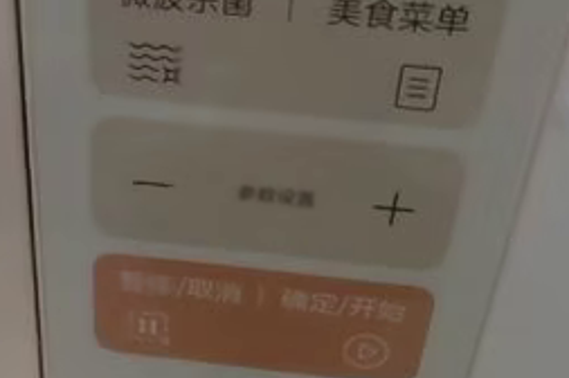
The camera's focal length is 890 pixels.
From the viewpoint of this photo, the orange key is 158 millimeters away.
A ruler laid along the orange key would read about 59 millimeters.
